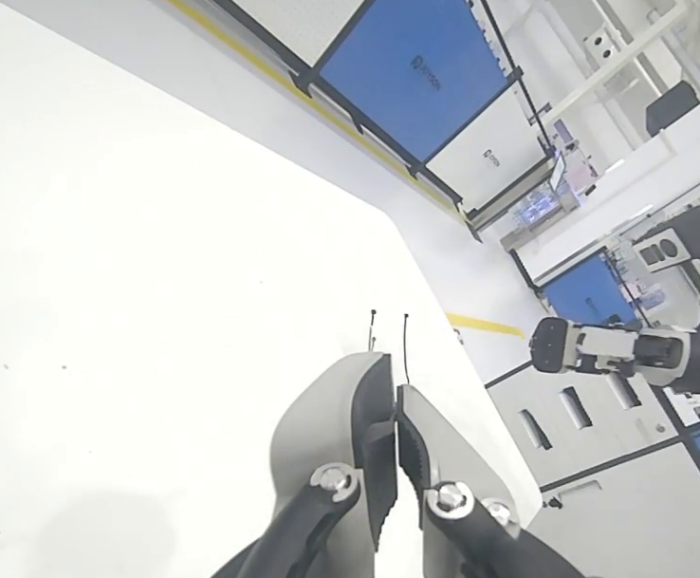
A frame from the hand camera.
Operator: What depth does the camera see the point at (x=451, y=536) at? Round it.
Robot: 8 cm.
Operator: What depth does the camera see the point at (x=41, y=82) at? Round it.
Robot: 37 cm.
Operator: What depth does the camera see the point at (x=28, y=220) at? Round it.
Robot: 29 cm.
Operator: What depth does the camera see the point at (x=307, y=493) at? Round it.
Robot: 9 cm.
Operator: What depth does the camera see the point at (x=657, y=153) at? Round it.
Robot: 318 cm.
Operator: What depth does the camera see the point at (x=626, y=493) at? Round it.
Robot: 134 cm.
